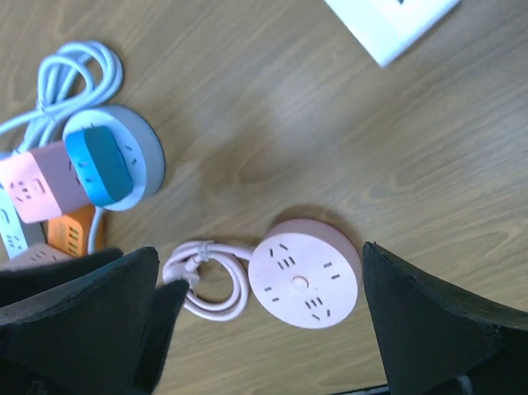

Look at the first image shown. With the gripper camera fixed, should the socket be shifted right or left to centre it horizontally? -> right
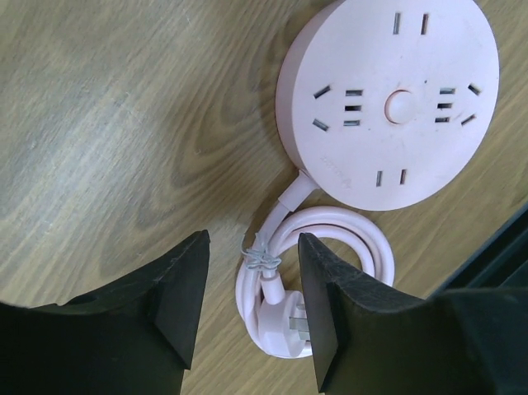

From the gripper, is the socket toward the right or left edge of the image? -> right
